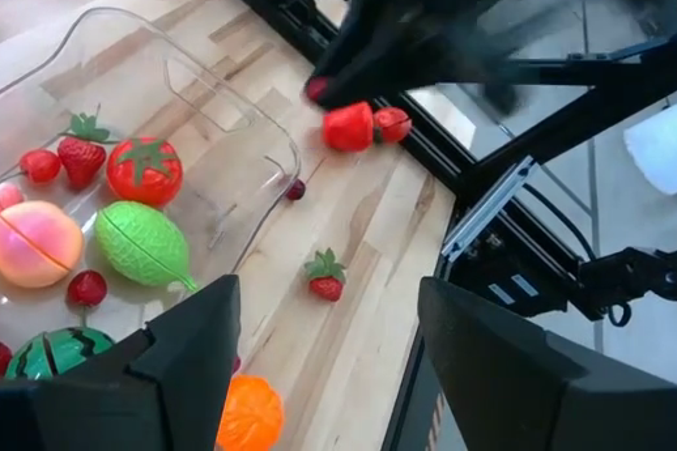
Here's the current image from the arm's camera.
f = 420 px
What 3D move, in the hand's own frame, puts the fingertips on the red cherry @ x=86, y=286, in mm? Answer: The fingertips will meet the red cherry @ x=86, y=286 after a gripper-frame move of 143mm to the left, 77mm down and 142mm forward.
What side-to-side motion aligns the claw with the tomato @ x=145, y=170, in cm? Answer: Estimate: 11.4cm to the left.
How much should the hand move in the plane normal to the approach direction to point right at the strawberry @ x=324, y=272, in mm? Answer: In gripper coordinates, pointing the fingers straight at the strawberry @ x=324, y=272 calls for a shift of 17mm to the right and 115mm down.
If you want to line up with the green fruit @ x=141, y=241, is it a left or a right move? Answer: Confirmed: left.
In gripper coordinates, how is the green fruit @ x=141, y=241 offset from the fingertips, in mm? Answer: The gripper should go 110mm to the left, 53mm down and 160mm forward.
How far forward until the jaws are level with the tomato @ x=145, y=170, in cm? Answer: I'd say 19.5cm.
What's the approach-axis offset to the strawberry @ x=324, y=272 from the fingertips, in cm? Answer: About 23.6cm along the axis.
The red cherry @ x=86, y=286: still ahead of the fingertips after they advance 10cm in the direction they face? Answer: yes
